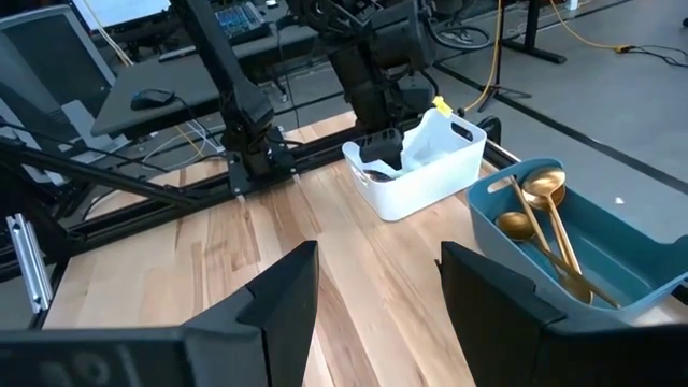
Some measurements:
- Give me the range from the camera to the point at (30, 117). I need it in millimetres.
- Approximately 1527 millimetres.
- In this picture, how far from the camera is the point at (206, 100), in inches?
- About 36.0 inches.
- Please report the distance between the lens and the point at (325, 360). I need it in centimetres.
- It's 38.0 centimetres away.
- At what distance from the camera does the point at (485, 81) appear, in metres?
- 2.694 metres, roughly.
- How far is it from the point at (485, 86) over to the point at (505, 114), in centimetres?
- Around 45.5 centimetres.
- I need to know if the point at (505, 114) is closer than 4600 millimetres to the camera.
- yes
